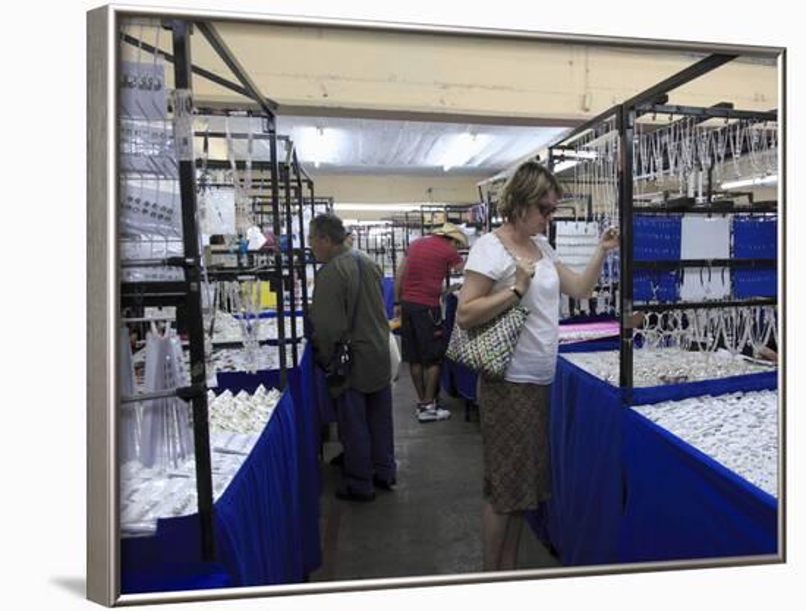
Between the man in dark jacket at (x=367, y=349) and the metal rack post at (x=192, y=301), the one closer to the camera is the metal rack post.
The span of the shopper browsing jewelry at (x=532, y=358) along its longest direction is 1.55 meters.
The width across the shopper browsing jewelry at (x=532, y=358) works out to 0.38 meters.
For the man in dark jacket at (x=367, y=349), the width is 0.39 meters.
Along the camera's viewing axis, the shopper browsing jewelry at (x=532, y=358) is 2.96 meters out.
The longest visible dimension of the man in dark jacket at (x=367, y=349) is 1.58 meters.
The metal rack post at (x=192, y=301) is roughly 0.04 meters across.
